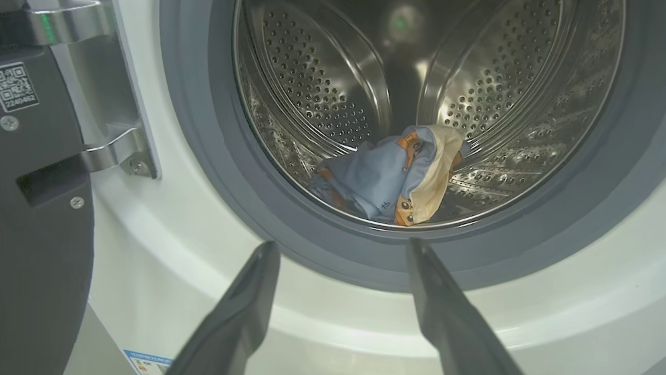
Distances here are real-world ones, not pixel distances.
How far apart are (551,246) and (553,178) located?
0.06 m

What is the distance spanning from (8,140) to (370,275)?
0.24 metres

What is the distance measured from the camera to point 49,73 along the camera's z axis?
0.510ft

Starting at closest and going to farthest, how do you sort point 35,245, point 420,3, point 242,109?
1. point 35,245
2. point 242,109
3. point 420,3

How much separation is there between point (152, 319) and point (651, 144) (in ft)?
1.41

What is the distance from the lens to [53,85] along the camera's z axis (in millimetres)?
158

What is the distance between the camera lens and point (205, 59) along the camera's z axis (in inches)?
7.25

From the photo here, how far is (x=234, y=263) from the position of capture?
284 millimetres

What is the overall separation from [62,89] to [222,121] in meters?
0.08

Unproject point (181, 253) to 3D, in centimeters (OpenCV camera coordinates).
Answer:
(-12.4, 5.5, 27.4)

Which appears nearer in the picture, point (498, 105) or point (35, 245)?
point (35, 245)

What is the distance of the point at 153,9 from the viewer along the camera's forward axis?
16.9 centimetres

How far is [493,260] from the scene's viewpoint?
0.863 feet

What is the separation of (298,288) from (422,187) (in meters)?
0.16

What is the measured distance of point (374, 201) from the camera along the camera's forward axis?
0.34m

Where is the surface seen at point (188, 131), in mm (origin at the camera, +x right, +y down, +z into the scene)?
(-90, -35, 209)

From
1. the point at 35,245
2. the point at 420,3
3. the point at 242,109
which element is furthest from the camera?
the point at 420,3

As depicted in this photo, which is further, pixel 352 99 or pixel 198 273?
pixel 352 99

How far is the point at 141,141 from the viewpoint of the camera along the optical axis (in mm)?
215

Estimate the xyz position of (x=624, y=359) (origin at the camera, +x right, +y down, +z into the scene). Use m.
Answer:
(0.278, 0.165, 0.284)

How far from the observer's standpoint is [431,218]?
0.35m

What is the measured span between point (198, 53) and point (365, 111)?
379mm

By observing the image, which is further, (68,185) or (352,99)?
(352,99)
